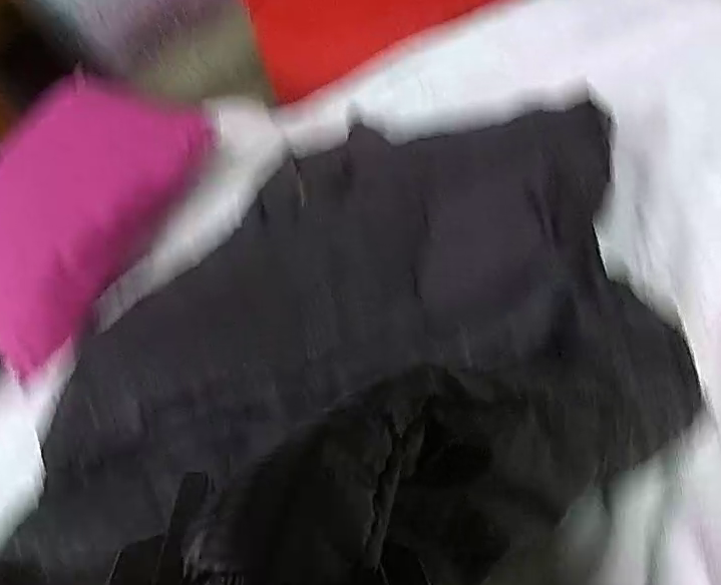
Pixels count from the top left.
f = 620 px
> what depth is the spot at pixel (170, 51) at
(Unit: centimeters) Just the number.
111
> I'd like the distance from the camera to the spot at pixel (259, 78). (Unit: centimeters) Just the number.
115
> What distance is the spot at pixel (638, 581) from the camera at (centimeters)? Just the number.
21
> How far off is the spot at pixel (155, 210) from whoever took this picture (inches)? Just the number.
28
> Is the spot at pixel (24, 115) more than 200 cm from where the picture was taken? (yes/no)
No.
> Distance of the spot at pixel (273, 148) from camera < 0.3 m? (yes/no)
No.
